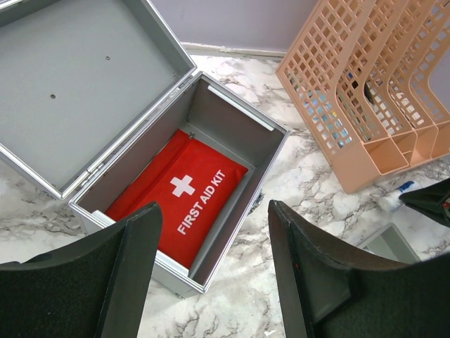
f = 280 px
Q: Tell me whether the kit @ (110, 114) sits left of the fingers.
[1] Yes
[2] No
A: [1] Yes
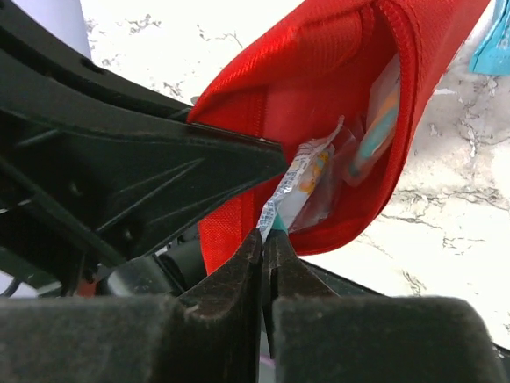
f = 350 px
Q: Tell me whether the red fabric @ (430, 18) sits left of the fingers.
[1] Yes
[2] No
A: [2] No
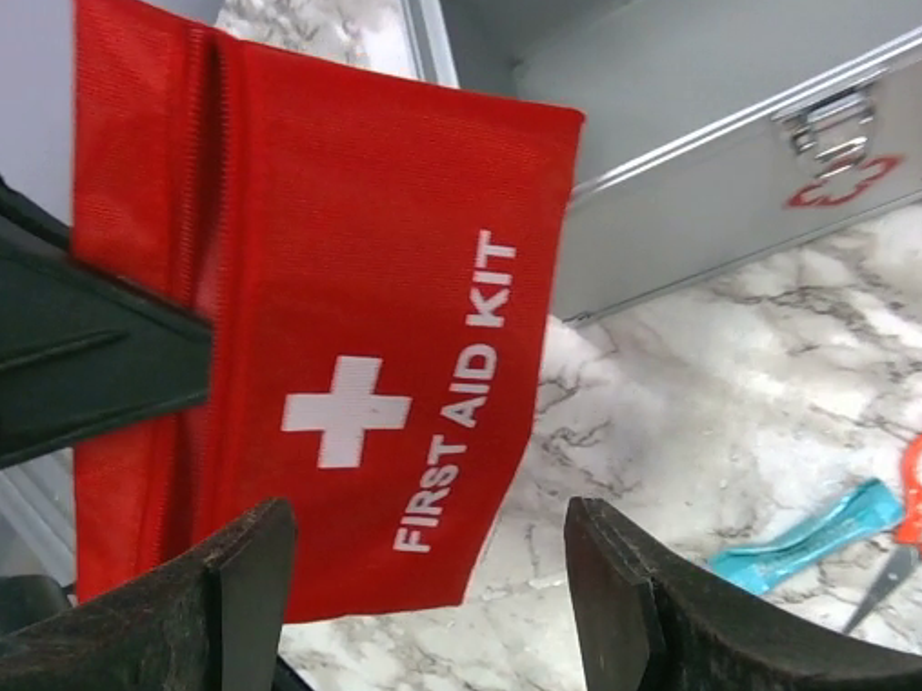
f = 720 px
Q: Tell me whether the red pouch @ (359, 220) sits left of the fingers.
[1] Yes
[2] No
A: [1] Yes
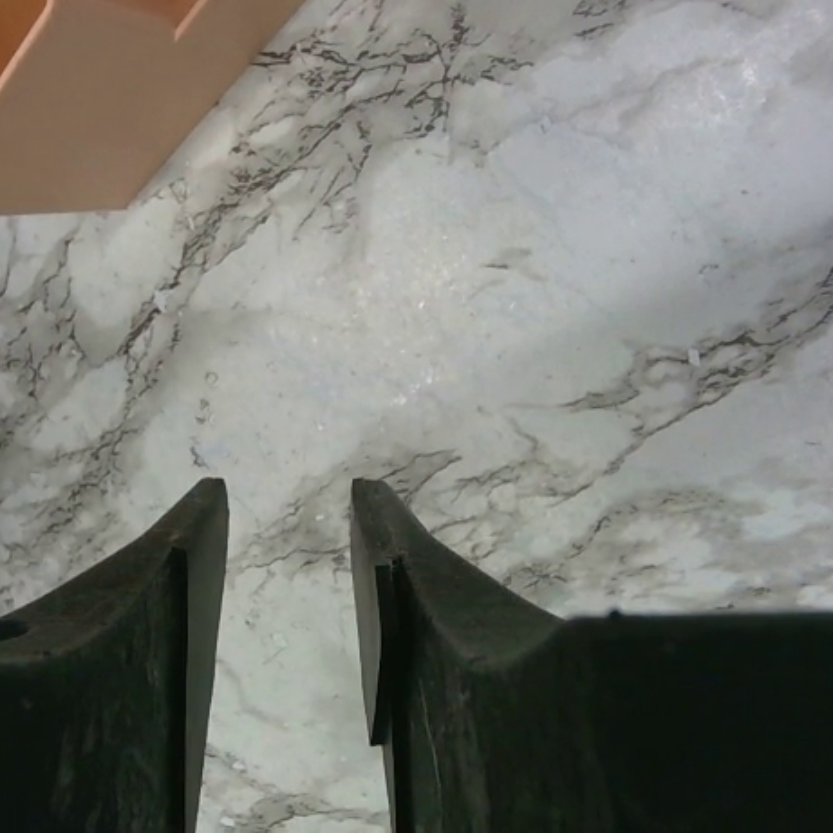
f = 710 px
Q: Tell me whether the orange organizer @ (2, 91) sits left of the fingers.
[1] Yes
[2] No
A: [1] Yes
